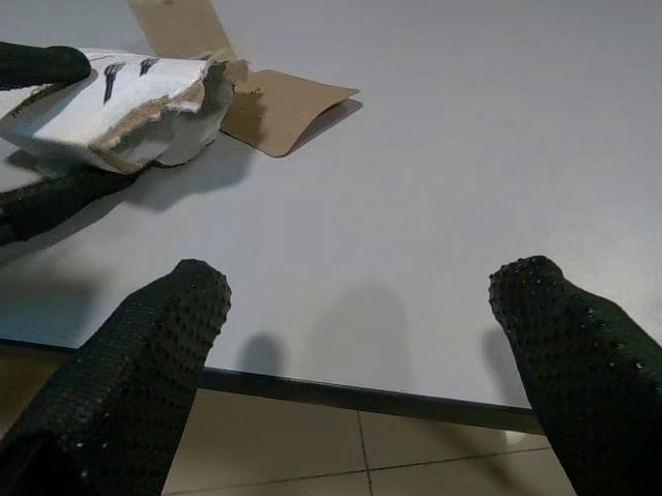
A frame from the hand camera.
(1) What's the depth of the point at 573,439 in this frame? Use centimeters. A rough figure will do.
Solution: about 8cm
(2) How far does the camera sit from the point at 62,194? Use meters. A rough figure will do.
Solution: about 0.18m
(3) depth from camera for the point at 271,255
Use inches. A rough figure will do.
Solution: about 6in
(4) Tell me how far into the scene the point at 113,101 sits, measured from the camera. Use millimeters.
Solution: about 175mm
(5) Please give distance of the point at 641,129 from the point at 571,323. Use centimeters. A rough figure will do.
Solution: about 18cm
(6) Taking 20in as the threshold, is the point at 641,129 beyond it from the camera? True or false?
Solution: false
